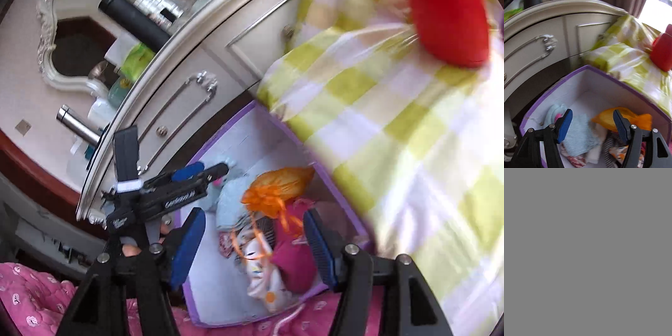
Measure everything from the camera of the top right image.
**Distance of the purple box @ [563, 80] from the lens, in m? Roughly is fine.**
0.18

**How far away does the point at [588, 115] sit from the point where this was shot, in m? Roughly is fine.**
0.23

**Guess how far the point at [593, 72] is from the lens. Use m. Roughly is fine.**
0.21

